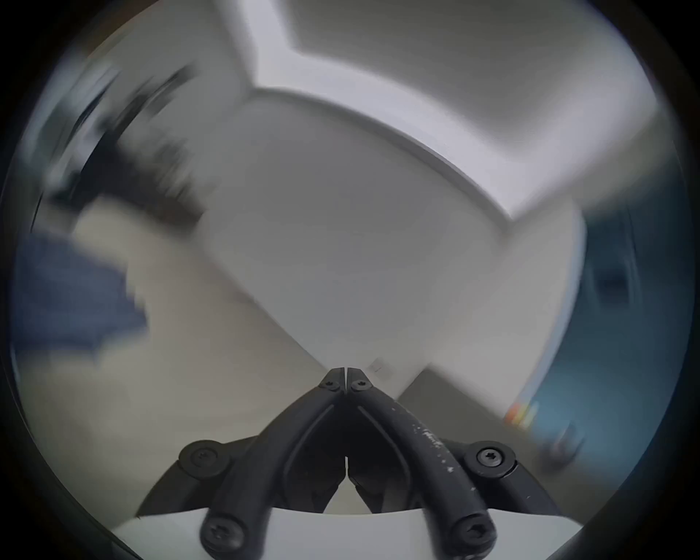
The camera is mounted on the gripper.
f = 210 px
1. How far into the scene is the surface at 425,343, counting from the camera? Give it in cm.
About 142.3cm
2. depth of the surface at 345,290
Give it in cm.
About 145.9cm
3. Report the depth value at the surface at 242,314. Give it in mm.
About 1046mm
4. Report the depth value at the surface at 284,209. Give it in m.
About 1.525m
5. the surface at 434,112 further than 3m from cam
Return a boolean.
False
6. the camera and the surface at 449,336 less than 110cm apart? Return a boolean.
False
